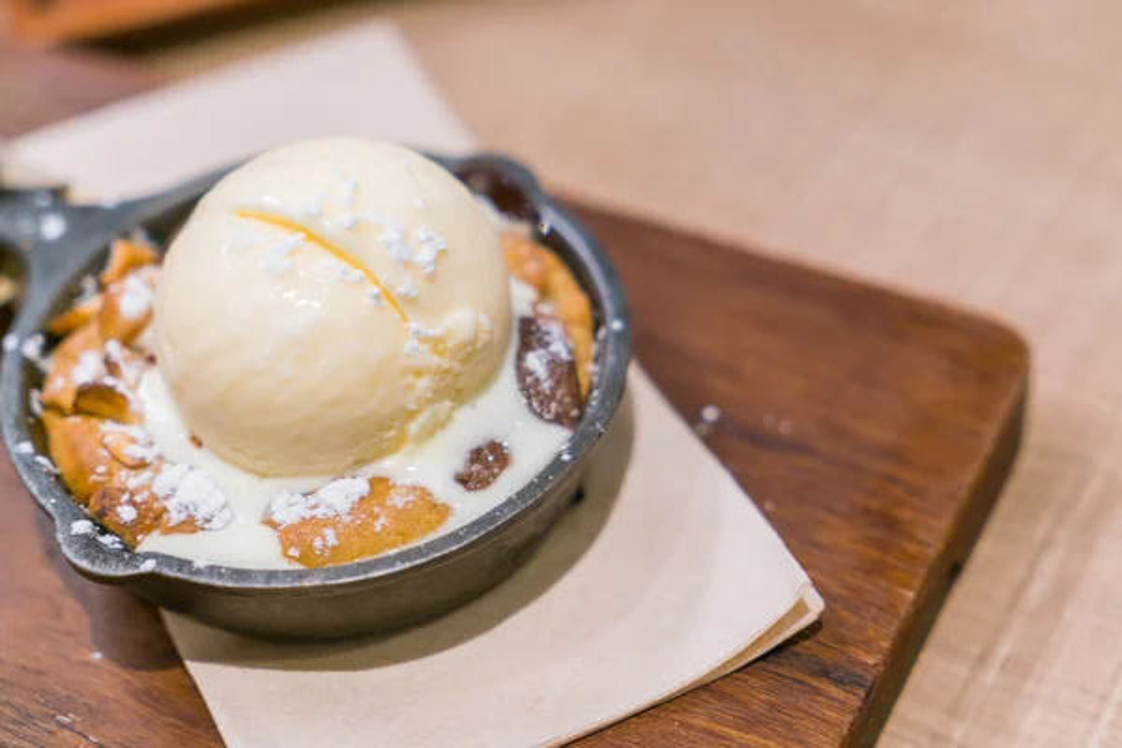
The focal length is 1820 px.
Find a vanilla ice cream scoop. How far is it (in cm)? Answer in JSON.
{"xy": [331, 307], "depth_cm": 33.8}
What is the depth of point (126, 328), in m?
0.370
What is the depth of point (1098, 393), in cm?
42.3
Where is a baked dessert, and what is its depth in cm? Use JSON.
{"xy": [315, 363], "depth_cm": 33.8}
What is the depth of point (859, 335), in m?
0.410
